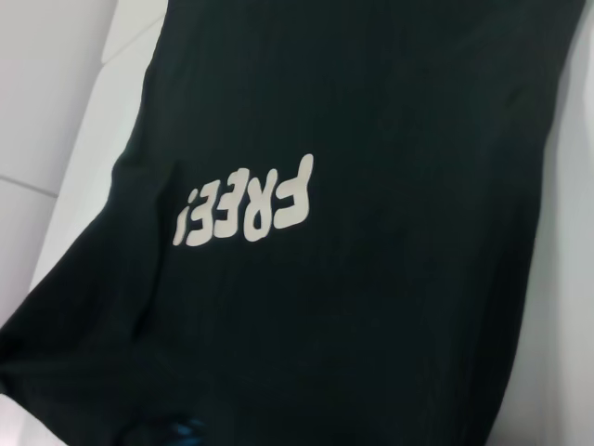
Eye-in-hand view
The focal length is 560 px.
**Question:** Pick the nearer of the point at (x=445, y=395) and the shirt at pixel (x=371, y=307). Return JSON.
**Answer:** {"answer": "point at (x=445, y=395)"}

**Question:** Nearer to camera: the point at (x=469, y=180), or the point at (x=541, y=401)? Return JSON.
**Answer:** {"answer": "point at (x=541, y=401)"}

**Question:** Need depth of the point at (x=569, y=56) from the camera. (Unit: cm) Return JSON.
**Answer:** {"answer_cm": 23.6}

